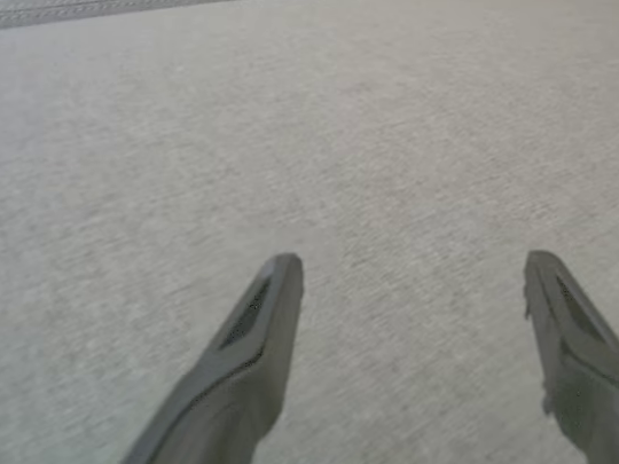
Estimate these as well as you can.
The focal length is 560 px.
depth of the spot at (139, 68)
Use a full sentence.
The spot at (139, 68) lies at roughly 9.7 in from the camera.
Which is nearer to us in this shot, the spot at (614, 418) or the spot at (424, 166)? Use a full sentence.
Of the spot at (614, 418) and the spot at (424, 166), the shallower in depth is the spot at (614, 418).
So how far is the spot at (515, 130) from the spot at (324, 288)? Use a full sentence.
The distance separating the spot at (515, 130) and the spot at (324, 288) is roughly 4.5 in.
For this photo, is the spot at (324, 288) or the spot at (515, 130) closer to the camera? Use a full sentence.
Comparing the spot at (324, 288) with the spot at (515, 130), the nearer to the camera is the spot at (324, 288).
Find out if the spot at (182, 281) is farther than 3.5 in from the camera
Yes
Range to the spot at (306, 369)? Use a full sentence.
The spot at (306, 369) lies at roughly 5.1 in from the camera.
